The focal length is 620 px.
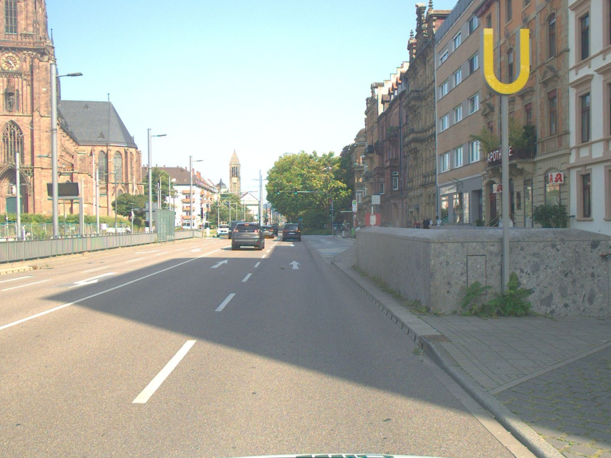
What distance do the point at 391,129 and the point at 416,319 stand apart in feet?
216

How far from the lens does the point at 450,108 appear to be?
5056cm

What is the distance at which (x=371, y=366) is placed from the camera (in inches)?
269

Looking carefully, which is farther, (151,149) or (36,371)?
(151,149)

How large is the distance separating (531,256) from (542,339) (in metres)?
2.41

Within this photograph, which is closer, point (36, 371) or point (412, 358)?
point (36, 371)

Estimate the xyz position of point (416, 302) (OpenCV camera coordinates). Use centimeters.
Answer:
(202, 128, 1128)

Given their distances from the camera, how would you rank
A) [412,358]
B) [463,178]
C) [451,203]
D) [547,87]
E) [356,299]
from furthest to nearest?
[451,203], [463,178], [547,87], [356,299], [412,358]

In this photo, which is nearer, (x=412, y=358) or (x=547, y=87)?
(x=412, y=358)

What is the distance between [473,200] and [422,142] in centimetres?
1635

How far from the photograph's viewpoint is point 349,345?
8.06m

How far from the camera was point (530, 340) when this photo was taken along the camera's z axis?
7.85 meters

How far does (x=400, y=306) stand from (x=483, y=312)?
157cm

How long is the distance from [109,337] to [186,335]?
3.54 feet

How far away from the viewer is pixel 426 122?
6041 centimetres

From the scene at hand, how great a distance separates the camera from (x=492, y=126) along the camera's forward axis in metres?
40.0

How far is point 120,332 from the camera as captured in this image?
8.87 m

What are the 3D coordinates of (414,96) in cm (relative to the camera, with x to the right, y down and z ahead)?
(1079, -1252, 6085)

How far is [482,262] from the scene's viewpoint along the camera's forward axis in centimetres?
1010

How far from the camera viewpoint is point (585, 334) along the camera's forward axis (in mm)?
8415

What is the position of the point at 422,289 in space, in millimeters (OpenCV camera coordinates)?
(2080, 1017, 10944)

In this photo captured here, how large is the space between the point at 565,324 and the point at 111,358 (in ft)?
21.3

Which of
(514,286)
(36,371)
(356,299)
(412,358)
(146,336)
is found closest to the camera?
(36,371)
